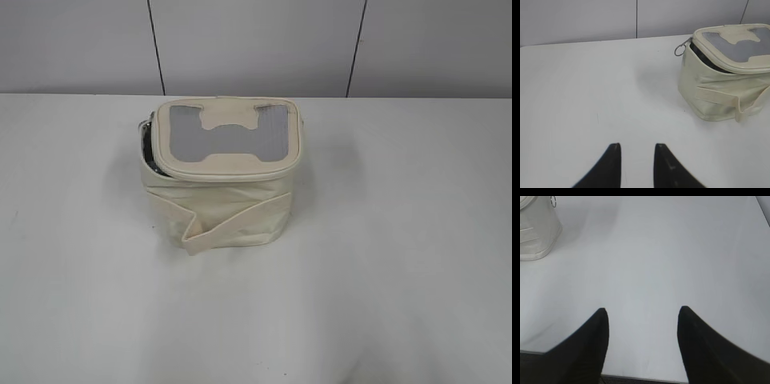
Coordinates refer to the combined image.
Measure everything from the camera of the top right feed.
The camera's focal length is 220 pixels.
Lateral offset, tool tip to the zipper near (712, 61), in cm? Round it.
13 cm right
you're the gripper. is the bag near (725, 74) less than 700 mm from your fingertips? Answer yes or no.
Yes
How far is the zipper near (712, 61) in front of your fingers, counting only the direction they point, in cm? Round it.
27 cm
